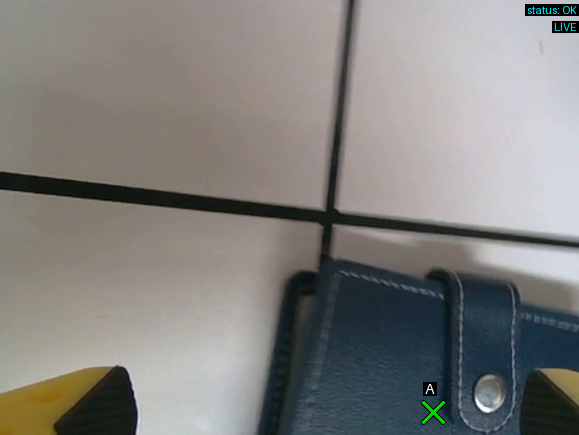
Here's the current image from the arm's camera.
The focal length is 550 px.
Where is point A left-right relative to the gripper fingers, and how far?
28 millimeters right
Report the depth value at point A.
145 millimeters
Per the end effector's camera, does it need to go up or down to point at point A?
Down
